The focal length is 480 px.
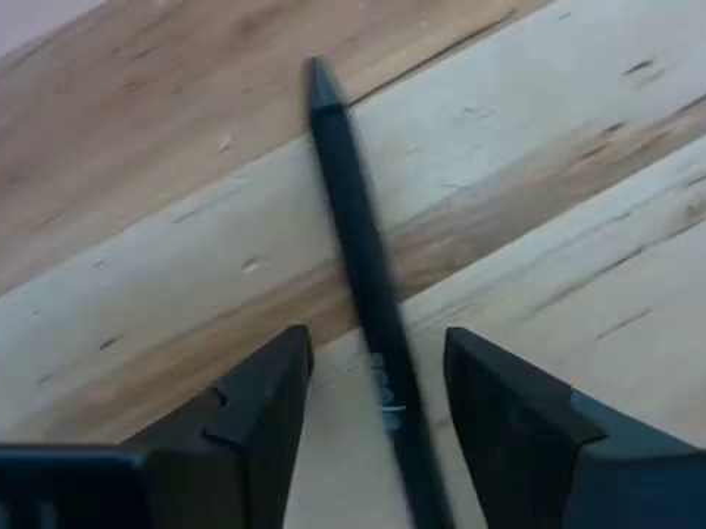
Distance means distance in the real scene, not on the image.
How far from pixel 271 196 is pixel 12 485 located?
7.6cm

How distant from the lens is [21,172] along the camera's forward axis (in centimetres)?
9.7

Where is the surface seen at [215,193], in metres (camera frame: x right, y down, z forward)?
(-0.030, -0.015, 0.102)

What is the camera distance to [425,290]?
10.9 centimetres

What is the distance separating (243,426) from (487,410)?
4.4 centimetres

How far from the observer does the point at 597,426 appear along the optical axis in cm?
6.4

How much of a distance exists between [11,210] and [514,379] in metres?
0.105

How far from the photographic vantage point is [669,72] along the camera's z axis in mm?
111

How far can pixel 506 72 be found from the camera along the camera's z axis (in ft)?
0.349

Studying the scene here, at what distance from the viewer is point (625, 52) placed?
109 mm

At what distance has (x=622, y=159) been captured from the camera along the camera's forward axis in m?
0.111

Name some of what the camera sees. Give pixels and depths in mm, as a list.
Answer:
- dark pen (358, 279): 106 mm

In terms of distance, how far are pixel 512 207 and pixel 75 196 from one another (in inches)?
3.76

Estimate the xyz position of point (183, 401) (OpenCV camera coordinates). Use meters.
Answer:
(-0.038, 0.031, 0.105)

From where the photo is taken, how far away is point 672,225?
0.114 metres
